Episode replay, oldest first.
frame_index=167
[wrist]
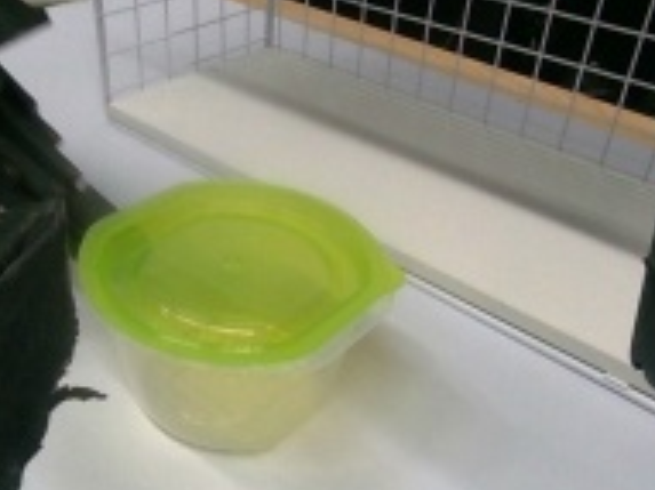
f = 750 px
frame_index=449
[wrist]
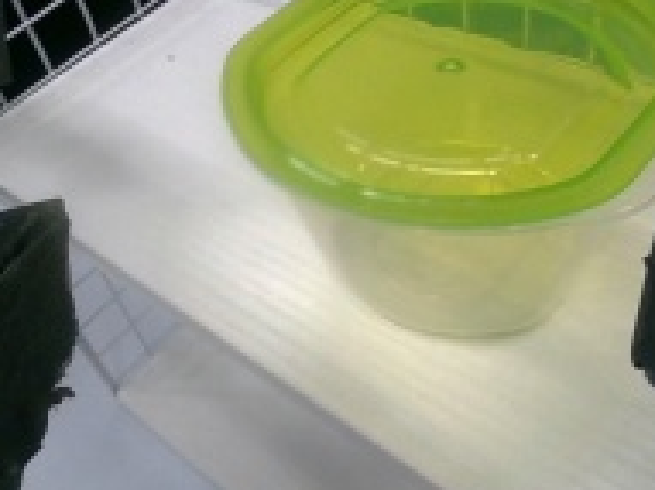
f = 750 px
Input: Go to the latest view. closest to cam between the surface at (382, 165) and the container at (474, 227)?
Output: Weighing the surface at (382, 165) against the container at (474, 227) for camera distance, the nearer is the container at (474, 227).
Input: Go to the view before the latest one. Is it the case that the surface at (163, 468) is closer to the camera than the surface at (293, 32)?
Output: yes
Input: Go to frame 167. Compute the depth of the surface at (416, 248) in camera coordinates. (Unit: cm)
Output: The z-distance from the camera to the surface at (416, 248) is 36.1 cm.
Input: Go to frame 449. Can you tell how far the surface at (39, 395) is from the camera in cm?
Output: The surface at (39, 395) is at a depth of 8.1 cm.
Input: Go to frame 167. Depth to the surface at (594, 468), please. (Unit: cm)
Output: The surface at (594, 468) sits 28.0 cm from the camera.
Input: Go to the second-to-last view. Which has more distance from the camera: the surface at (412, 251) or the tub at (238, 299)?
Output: As for the tub at (238, 299) and the surface at (412, 251), the farther away is the surface at (412, 251).
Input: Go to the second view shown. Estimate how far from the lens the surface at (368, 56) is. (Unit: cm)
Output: Along the camera's viewing axis, the surface at (368, 56) is 19.1 cm out.
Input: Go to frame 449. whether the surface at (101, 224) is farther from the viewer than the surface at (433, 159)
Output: yes
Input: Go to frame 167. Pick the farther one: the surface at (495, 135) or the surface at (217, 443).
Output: Given the surface at (495, 135) and the surface at (217, 443), the farther one from the lens is the surface at (495, 135).
